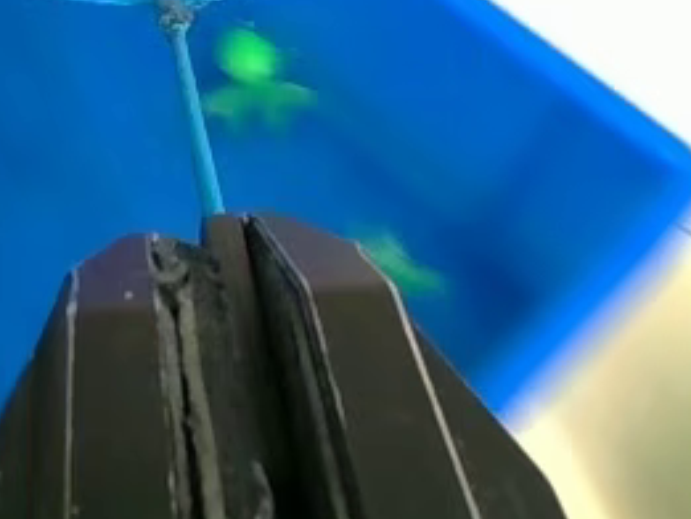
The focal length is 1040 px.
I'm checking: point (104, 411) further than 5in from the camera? No
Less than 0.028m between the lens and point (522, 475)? No
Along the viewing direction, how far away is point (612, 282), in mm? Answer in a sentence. Point (612, 282) is at a depth of 241mm.
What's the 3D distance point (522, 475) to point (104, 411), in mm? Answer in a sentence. The distance from point (522, 475) to point (104, 411) is 26mm.
